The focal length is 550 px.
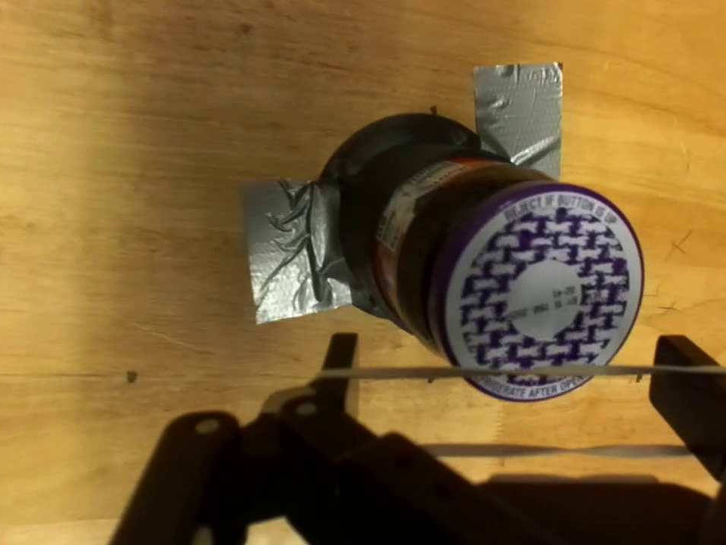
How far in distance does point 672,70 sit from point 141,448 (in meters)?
0.337

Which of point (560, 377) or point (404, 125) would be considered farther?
point (404, 125)

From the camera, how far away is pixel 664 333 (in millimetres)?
329

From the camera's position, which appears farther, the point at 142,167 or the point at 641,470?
the point at 641,470

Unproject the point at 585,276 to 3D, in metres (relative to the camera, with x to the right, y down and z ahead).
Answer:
(0.065, 0.001, 0.158)

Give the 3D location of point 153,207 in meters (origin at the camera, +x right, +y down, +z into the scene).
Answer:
(-0.093, -0.029, 0.254)

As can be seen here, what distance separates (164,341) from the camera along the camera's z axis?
27.0 centimetres

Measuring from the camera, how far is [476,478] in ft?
1.102

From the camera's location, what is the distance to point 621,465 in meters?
0.356

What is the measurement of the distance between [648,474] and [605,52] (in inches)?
10.60

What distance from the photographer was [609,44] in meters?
0.276

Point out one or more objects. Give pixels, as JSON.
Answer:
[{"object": "pale rubber band", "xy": [401, 372]}]

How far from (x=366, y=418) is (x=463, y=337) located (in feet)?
0.521

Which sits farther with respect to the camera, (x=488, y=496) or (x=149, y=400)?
(x=149, y=400)

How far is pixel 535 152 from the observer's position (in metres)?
0.282

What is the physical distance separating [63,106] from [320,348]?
15.6 cm

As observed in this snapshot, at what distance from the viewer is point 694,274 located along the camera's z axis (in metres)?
0.321

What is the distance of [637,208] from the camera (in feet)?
0.993
